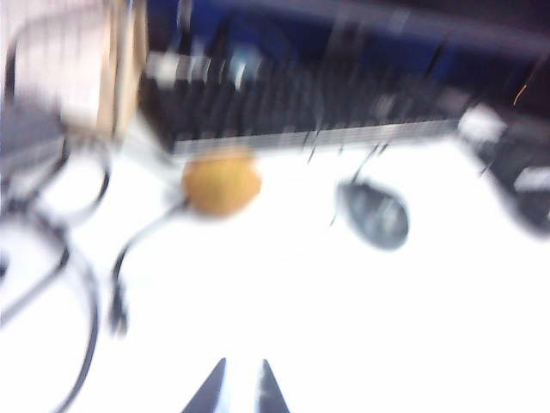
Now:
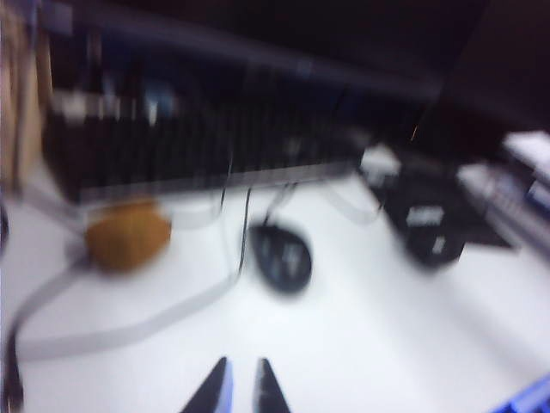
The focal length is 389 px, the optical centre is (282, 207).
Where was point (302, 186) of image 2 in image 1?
[394, 147]
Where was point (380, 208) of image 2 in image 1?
[484, 170]
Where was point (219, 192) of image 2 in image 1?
[309, 149]
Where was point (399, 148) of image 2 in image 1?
[503, 108]
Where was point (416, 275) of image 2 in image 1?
[531, 241]
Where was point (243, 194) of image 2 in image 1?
[333, 153]
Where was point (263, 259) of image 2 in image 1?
[356, 214]
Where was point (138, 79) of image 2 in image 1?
[226, 43]
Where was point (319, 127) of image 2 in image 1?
[412, 85]
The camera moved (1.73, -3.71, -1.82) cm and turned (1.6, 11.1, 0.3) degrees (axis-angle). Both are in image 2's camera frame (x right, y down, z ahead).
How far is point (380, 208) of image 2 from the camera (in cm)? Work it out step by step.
Same point in image 1: (484, 170)
Lens distortion: small
With the camera's turn undone = (484, 170) rotated by (-1.6, -11.1, -0.3) degrees = (396, 183)
Parallax in y = 183 − 208 = -25 px
Pixels from centre = 183 − 207 = -24 px
Depth = (focal length × move down − pixels from centre × move ahead) / parallax = (389 × (-3.71) − (-24) × (-1.82)) / (-25) = (-1443.19 − 43.68) / (-25) = -1486.87 / (-25) = 59.5 cm
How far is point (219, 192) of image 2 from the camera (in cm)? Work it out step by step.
Same point in image 1: (309, 149)
Lens distortion: small
With the camera's turn undone = (309, 149) rotated by (-1.6, -11.1, -0.3) degrees = (233, 160)
Parallax in y = 160 − 192 = -32 px
Pixels from centre = 160 − 207 = -47 px
Depth = (focal length × move down − pixels from centre × move ahead) / parallax = (389 × (-3.71) − (-47) × (-1.82)) / (-32) = (-1443.19 − 85.54) / (-32) = -1528.73 / (-32) = 47.8 cm
